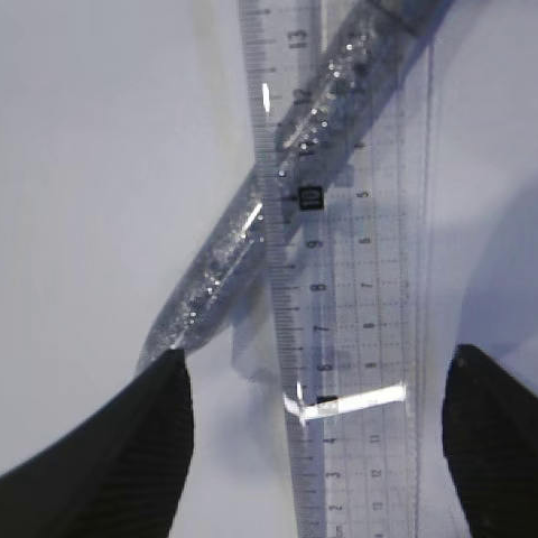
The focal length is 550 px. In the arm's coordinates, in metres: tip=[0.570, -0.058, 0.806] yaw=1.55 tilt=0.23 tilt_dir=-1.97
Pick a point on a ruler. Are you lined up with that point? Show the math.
Ruler: pixel (344, 230)
Where the gripper would land: (322, 344)
Offset right in the image ~ 0.004 m
Offset up in the image ~ 0.028 m
Image right, in the arm's axes = (cos(yaw), sin(yaw)) = (cos(1.55), sin(1.55)) = (0.021, 1.000)
Image up, in the arm's axes = (-sin(yaw), cos(yaw)) = (-1.000, 0.021)
Move = offset right * image right + offset up * image up = 0.004 * (0.021, 1.000) + 0.028 * (-1.000, 0.021) = (-0.028, 0.005) m
New position = tip + move = (0.570, -0.058) + (-0.028, 0.005) = (0.542, -0.053) m
Distance to move = sqrt((-0.028)**2 + 0.005**2) = 0.028 m
Lined up (within 0.02 m)? 0.028 >= 0.02, so no
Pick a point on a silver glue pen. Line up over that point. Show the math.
Silver glue pen: pixel (381, 38)
Where the gripper would land: (322, 344)
Offset right in the image ~ 0.012 m
Offset up in the image ~ 0.067 m
Image right, in the arm's axes = (cos(yaw), sin(yaw)) = (cos(1.55), sin(1.55)) = (0.021, 1.000)
Image up, in the arm's axes = (-sin(yaw), cos(yaw)) = (-1.000, 0.021)
Move = offset right * image right + offset up * image up = 0.012 * (0.021, 1.000) + 0.067 * (-1.000, 0.021) = (-0.067, 0.013) m
New position = tip + move = (0.570, -0.058) + (-0.067, 0.013) = (0.503, -0.045) m
Distance to move = sqrt((-0.067)**2 + 0.013**2) = 0.068 m
Lined up before moving (within 0.02 m)? 0.068 >= 0.02, so no
